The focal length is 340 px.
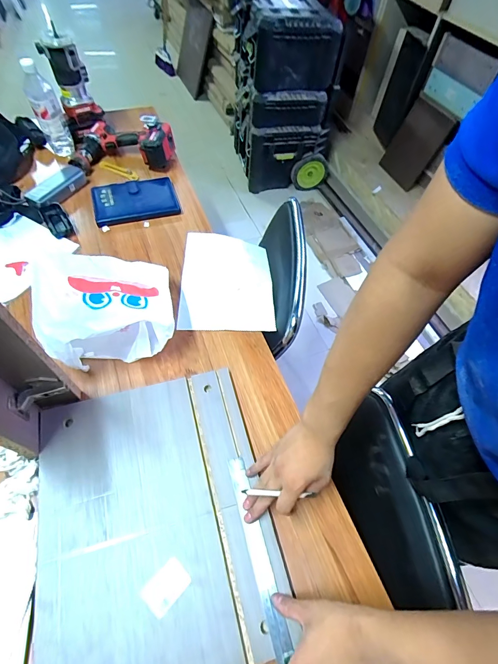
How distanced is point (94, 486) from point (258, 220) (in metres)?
1.753

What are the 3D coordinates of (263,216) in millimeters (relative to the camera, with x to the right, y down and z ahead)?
(88, -690, 2013)

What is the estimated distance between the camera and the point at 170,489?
1.738 feet

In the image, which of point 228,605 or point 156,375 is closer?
point 228,605

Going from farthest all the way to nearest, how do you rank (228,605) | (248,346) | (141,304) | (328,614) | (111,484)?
(248,346)
(141,304)
(111,484)
(228,605)
(328,614)

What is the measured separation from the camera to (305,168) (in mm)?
1986

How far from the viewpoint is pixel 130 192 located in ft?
2.918

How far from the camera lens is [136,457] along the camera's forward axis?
0.548 m

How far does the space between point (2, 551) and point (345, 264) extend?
1.677 m

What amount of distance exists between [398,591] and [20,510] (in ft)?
1.853

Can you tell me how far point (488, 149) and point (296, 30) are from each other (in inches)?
67.22

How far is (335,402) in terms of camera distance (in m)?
0.437

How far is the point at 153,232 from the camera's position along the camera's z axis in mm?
844

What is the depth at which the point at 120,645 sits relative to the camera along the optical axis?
0.431 metres

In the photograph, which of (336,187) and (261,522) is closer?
(261,522)

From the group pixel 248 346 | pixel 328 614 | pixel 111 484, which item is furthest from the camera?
pixel 248 346

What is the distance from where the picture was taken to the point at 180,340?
2.289 feet

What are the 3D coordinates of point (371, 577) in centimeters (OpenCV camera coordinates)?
(17.9, 35.8, 49.3)

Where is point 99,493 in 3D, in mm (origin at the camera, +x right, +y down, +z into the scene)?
(-228, 247, 515)

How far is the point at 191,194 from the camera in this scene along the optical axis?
93.7 centimetres

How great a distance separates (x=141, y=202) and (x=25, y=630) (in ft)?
2.769

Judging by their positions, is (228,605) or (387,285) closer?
(387,285)

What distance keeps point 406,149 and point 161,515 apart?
220.8cm
